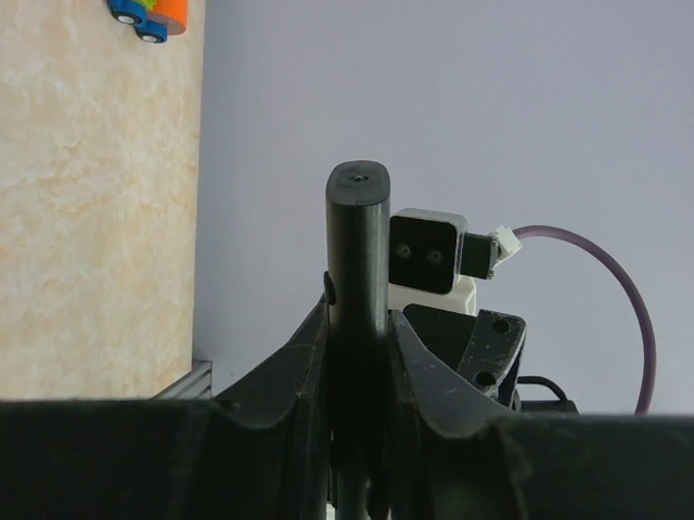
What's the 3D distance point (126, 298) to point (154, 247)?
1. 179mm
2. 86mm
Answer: 2
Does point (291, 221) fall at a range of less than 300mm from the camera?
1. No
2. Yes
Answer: 1
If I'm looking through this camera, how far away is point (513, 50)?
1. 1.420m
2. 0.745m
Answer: 2
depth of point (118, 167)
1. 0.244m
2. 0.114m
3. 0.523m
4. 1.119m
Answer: 3
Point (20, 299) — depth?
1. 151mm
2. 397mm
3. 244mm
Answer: 2
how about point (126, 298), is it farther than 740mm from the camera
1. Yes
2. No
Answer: 2
